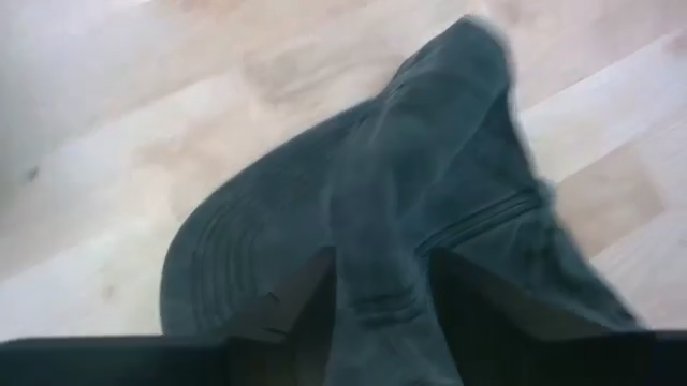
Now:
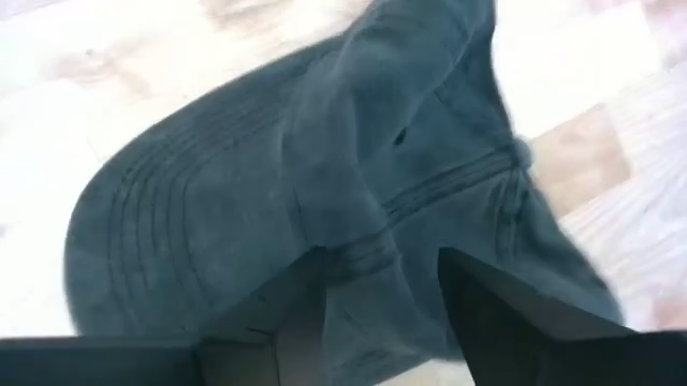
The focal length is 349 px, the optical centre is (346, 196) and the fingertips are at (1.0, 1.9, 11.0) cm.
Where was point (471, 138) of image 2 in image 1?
[496, 183]
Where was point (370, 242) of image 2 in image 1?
[404, 295]
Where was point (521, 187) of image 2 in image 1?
[545, 225]
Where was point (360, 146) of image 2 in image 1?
[396, 206]
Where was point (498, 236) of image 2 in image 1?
[528, 271]
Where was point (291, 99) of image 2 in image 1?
[335, 162]
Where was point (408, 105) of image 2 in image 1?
[439, 166]
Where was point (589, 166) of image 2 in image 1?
[620, 204]
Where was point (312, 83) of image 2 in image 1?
[354, 150]
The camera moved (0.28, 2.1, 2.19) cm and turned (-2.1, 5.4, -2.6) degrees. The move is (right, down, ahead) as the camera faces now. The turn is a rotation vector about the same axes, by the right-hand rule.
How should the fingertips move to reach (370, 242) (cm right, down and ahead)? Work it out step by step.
Match in image 1: (404, 295)
Lens distortion: small
With the camera's turn undone = (404, 295) rotated by (2.1, -5.4, 2.6) degrees = (366, 282)
Parallax in y = 282 − 242 = 40 px
Pixels from centre = 282 − 196 = 86 px
Depth = (focal length × move down − pixels from centre × move ahead) / parallax = (349 × 2.1 − 86 × 2.19) / 40 = (732.9 − 188.34) / 40 = 544.56 / 40 = 13.6 cm
Right of the camera = (x − centre x) × depth / focal length = (370 − 346) × 13.6 / 349 = 0.9 cm
Down from the camera = (y − centre y) × depth / focal length = (242 − 196) × 13.6 / 349 = 1.8 cm
Offset = (right, down, depth) − fingertips = (0.9, 1.8, 13.6) − (1.0, 1.9, 11.0) = (-0.1, -0.1, 2.6) cm
Between the fingers? no
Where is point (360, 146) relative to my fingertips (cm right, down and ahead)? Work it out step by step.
Match in image 1: (396, 206)
Lens distortion: small
With the camera's turn undone = (396, 206) rotated by (2.1, -5.4, 2.6) degrees = (363, 195)
Parallax in y = 195 − 146 = 49 px
Pixels from centre = 195 − 196 = -1 px
Depth = (focal length × move down − pixels from centre × move ahead) / parallax = (349 × 2.1 − (-1) × 2.19) / 49 = (732.9 − (-2.19)) / 49 = 735.09 / 49 = 15.0 cm
Right of the camera = (x − centre x) × depth / focal length = (360 − 346) × 15.0 / 349 = 0.6 cm
Down from the camera = (y − centre y) × depth / focal length = (146 − 196) × 15.0 / 349 = -2.1 cm
Offset = (right, down, depth) − fingertips = (0.6, -2.1, 15.0) − (1.0, 1.9, 11.0) = (-0.4, -4.0, 4.0) cm
Between the fingers? no
